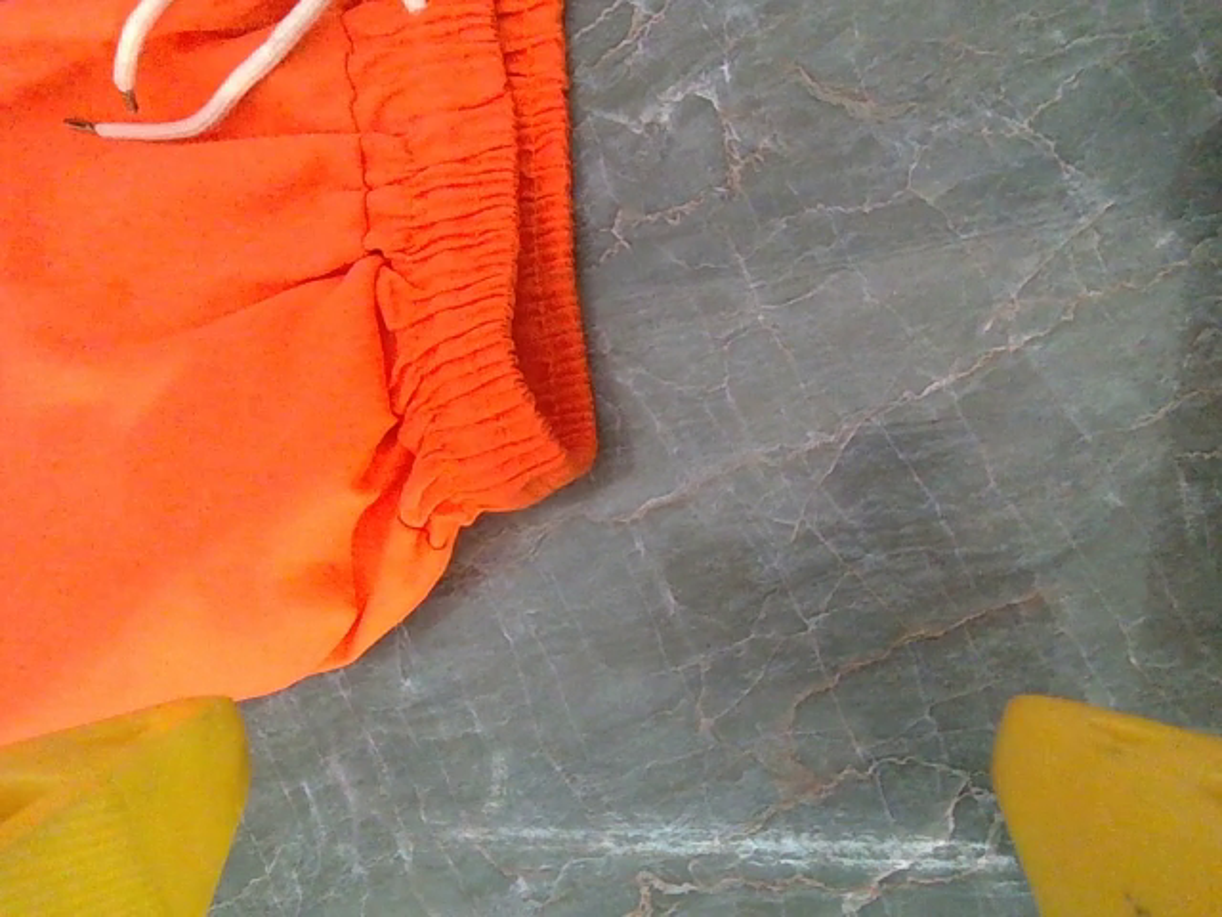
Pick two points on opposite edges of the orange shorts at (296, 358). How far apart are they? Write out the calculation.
True span ~ 17.1 cm
Endpoints: (296, 48), (296, 679)
Span in the image = 679 - 48 = 631 px
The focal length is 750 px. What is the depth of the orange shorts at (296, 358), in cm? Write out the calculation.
Distance from the camera = focal length * true span / span in the image = 750 * 17.1 / 631 = 20.3 cm
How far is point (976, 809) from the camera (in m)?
0.16
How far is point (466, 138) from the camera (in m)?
0.18
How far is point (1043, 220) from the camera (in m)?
0.15
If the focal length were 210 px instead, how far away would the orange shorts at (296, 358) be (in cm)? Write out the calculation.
Distance from the camera = focal length * true span / span in the image = 210 * 17.1 / 631 = 5.7 cm
